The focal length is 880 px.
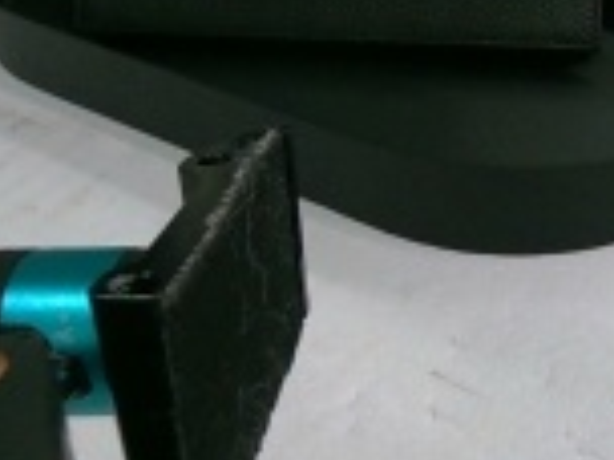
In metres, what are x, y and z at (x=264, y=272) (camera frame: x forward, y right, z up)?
(0.107, -0.004, -0.005)

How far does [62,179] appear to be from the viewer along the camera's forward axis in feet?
0.922

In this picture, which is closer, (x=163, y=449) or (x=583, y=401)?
(x=163, y=449)

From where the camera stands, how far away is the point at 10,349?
0.265 feet

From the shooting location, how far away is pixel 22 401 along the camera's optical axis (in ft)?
0.241

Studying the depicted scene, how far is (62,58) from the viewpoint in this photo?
0.298 meters

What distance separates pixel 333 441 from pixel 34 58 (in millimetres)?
179

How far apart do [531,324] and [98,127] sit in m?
0.159

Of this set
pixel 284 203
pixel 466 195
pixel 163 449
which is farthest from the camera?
pixel 466 195

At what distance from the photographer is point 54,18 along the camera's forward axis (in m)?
0.362

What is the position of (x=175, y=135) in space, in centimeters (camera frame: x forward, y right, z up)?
(28.1, -3.8, 2.9)

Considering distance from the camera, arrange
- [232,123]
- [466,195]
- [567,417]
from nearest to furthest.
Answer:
[567,417] → [466,195] → [232,123]

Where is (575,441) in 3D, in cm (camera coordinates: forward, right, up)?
(18.3, 5.8, -4.6)

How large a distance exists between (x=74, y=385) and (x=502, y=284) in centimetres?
14.9

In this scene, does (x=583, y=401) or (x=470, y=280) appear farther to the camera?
(x=470, y=280)

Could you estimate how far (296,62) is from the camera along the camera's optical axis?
1.046ft

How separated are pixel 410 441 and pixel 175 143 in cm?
13.4

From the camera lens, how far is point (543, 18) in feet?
0.933

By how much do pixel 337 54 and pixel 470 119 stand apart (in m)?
0.064

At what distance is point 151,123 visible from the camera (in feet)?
0.938

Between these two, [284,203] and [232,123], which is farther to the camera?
[232,123]

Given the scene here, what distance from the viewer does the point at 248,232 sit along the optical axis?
101mm

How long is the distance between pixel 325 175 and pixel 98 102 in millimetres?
93
